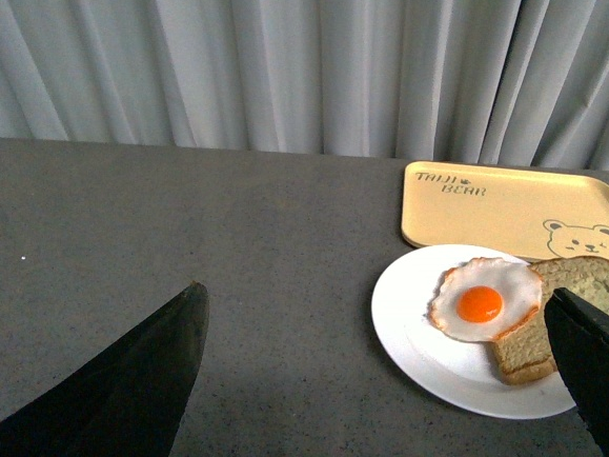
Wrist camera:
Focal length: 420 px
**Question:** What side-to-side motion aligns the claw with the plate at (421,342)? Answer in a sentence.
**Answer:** The left/right displacement of the plate at (421,342) relative to the tool tip is 2.7 inches right.

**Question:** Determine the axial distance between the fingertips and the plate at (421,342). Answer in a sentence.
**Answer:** Looking down the gripper's axis, the fingertips are behind the plate at (421,342) by 7.6 inches.

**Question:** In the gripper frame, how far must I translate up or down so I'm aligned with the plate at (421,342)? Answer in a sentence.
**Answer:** In tool coordinates, the vertical delta from the gripper's pointing axis to the plate at (421,342) is 8.9 inches down.

